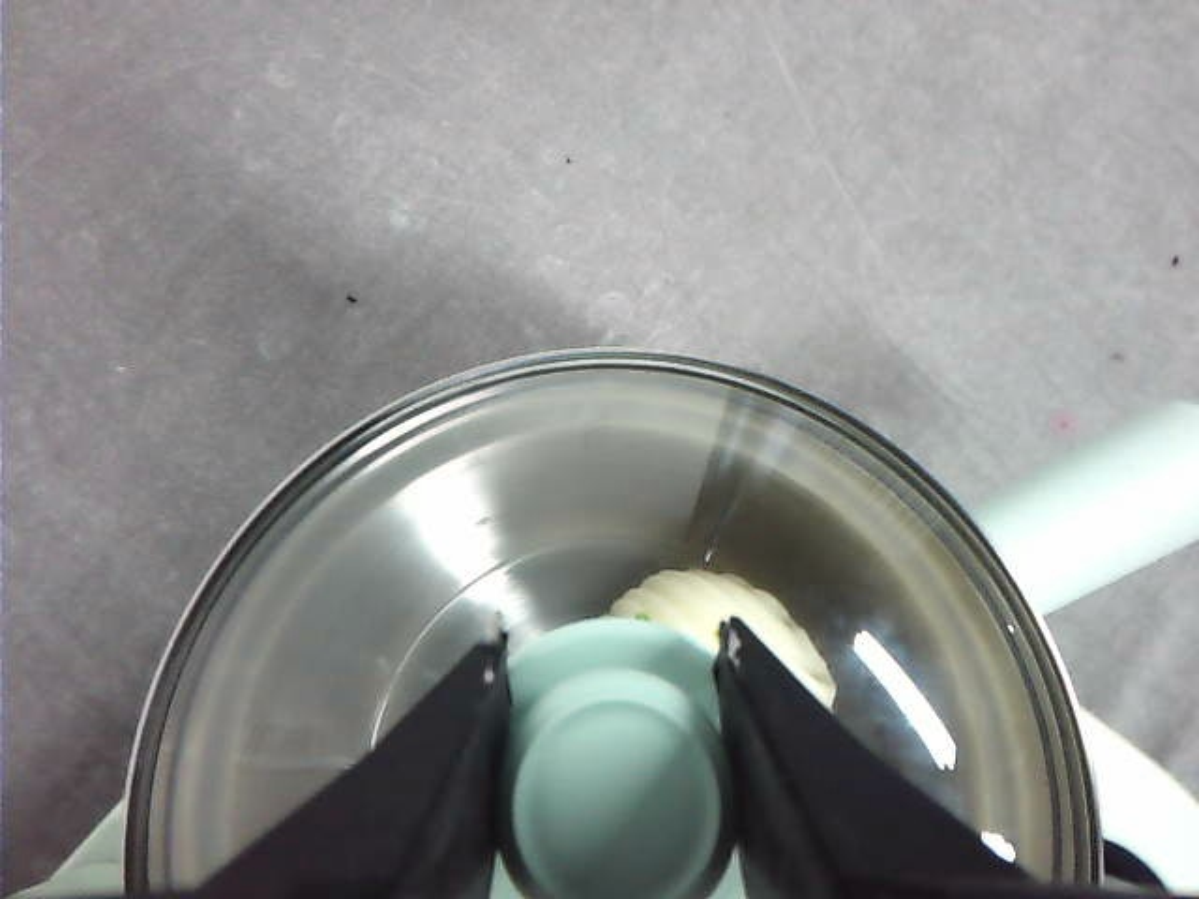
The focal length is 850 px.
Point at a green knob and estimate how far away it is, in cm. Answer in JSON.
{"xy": [617, 768], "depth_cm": 10.0}
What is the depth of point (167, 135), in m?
0.34
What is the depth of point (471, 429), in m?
0.17
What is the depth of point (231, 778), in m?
0.15
